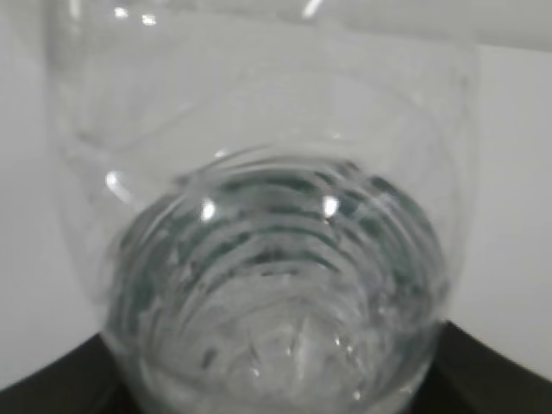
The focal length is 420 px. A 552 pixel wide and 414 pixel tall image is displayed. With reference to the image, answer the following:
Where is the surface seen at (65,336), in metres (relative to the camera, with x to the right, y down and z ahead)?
(-0.084, 0.058, 0.169)

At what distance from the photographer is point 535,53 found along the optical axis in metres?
0.336

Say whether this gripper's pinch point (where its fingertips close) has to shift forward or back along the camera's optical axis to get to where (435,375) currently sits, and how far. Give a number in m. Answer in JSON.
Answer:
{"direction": "back", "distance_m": 0.053}

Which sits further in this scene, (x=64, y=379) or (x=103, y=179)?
(x=103, y=179)

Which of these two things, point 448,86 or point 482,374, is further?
point 448,86

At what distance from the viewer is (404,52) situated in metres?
0.363

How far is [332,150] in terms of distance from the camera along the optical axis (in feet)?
0.886

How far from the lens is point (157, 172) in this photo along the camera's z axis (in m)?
0.269

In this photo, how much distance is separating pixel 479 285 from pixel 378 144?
0.388ft

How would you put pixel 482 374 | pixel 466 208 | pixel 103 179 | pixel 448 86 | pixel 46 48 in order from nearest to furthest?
pixel 482 374
pixel 466 208
pixel 103 179
pixel 448 86
pixel 46 48

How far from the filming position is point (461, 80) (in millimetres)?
318

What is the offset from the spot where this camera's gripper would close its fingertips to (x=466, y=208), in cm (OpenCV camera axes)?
(9.5, -1.7, 9.0)

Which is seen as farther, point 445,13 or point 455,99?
point 445,13

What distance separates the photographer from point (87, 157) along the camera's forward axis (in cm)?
28.0

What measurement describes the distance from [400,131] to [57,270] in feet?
0.698

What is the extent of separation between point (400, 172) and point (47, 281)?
18.9 cm

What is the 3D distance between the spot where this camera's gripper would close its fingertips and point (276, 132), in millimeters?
189

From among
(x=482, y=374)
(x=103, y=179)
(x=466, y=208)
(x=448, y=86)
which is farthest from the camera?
(x=448, y=86)

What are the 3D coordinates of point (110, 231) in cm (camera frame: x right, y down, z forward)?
(-9.0, 2.2, 22.8)

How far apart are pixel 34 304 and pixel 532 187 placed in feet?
0.794

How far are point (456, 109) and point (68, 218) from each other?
253mm

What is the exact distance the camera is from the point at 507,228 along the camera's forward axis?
7.78 inches

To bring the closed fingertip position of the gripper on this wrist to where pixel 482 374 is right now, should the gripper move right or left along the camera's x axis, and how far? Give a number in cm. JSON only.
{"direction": "right", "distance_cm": 3.4}

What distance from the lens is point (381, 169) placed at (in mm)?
248

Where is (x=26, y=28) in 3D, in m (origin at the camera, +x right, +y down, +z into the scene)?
(-0.223, -0.145, 0.377)

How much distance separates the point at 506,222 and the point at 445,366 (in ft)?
0.504

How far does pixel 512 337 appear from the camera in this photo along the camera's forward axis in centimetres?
15.6
